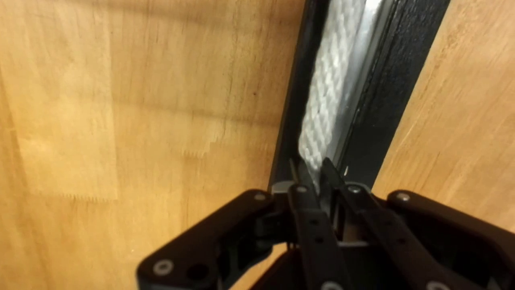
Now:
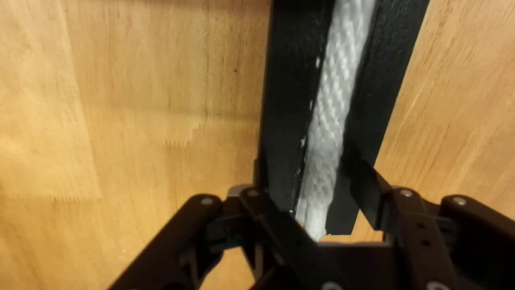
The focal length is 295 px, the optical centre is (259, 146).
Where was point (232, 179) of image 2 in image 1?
[241, 188]
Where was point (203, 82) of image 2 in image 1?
[225, 101]
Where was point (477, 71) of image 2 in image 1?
[465, 109]
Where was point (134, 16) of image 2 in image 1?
[170, 42]
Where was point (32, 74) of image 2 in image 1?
[72, 84]
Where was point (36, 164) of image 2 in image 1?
[62, 165]
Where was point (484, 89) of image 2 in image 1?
[470, 124]
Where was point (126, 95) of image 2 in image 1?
[155, 108]
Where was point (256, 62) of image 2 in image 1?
[274, 87]
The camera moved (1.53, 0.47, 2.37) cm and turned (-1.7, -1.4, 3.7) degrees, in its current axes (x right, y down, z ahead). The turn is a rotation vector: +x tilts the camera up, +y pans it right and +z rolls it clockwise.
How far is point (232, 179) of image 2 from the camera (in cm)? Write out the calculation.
In image 1: (241, 188)
Lens distortion: small
Without the rotation = (241, 188) rotated by (1.7, 1.4, -3.7) degrees = (251, 180)
Disparity in x = 251 - 232 = 19 px
Pixels from centre = 251 - 259 = -8 px
Depth = (focal length * move right - pixels from centre * move ahead) / disparity = (295 * 1.53 - (-8) * 2.37) / 19 = (451.35 - (-18.96)) / 19 = 470.31 / 19 = 24.8 cm
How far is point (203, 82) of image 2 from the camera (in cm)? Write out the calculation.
In image 1: (225, 101)
Lens distortion: small
Without the rotation = (225, 101) rotated by (1.7, 1.4, -3.7) degrees = (229, 94)
Disparity in x = 229 - 203 = 26 px
Pixels from centre = 229 - 259 = -30 px
Depth = (focal length * move right - pixels from centre * move ahead) / disparity = (295 * 1.53 - (-30) * 2.37) / 26 = (451.35 - (-71.1)) / 26 = 522.45 / 26 = 20.1 cm
